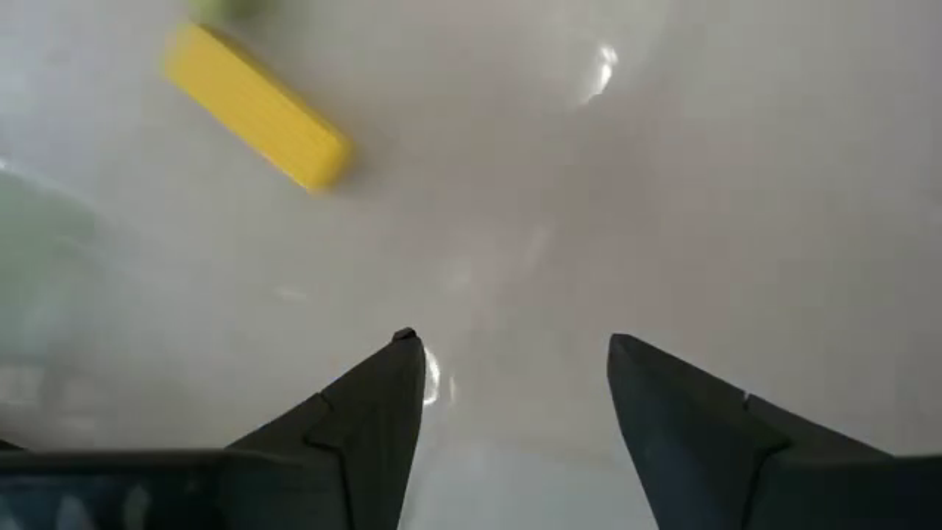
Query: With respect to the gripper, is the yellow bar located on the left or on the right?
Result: left
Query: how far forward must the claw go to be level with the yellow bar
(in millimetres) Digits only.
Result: 108
